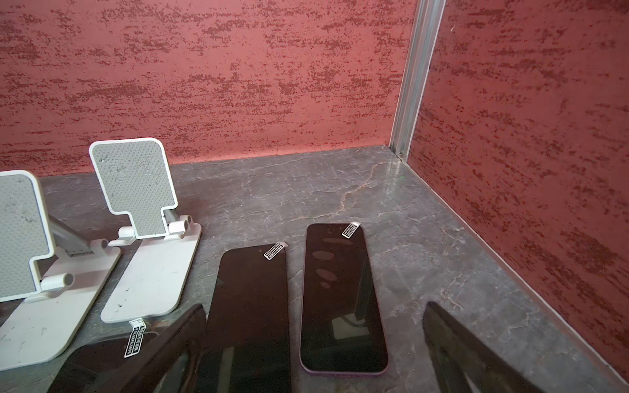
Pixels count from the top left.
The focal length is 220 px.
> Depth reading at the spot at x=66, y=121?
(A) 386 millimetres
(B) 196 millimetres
(A)
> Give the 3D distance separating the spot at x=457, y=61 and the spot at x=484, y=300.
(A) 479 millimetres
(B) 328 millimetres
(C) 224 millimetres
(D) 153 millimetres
(B)
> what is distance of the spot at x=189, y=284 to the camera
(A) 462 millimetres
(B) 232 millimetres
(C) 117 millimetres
(B)
